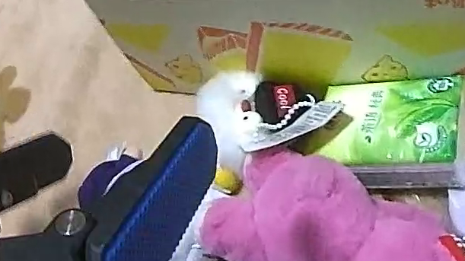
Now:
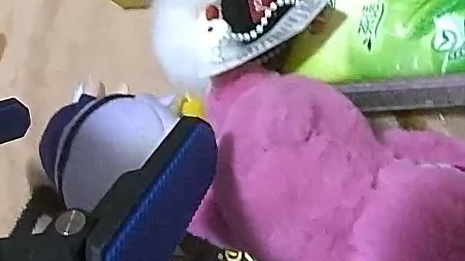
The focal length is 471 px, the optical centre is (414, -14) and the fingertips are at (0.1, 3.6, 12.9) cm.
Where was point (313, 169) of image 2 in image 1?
[330, 215]
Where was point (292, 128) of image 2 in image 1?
[320, 187]
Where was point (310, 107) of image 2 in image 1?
[332, 175]
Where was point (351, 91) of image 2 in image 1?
[354, 171]
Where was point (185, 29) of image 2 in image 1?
[224, 115]
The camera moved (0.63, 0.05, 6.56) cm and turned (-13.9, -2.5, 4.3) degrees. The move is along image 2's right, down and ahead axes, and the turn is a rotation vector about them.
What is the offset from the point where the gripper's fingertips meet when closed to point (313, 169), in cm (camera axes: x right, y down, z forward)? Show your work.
In image 1: (330, 215)
Lens distortion: too large to triangulate
Depth ≈ 10.9 cm
Right of the camera ≈ -2.5 cm
Down from the camera ≈ 4.6 cm
From the fingertips = (right, down, depth) - fingertips = (-2.5, 4.6, 10.9) - (0.1, 3.6, 12.9) = (-2.6, 1.0, -2.0) cm
Is that point where the fingertips would close? maybe
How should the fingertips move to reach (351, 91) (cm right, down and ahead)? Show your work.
In image 1: (354, 171)
Lens distortion: too large to triangulate
Depth ≈ 15.1 cm
Right of the camera ≈ -2.1 cm
Down from the camera ≈ 3.5 cm
From the fingertips = (right, down, depth) - fingertips = (-2.1, 3.5, 15.1) - (0.1, 3.6, 12.9) = (-2.2, -0.1, 2.2) cm
Is that point where the fingertips would close? no
